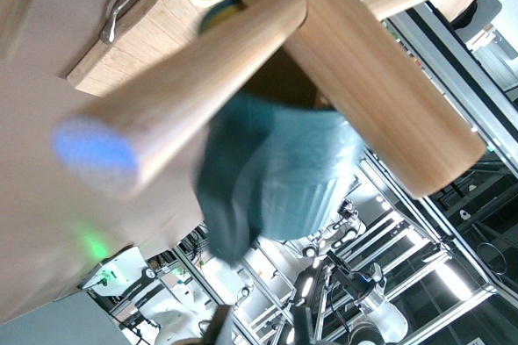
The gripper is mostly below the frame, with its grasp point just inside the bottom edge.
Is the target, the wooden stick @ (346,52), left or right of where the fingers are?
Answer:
right
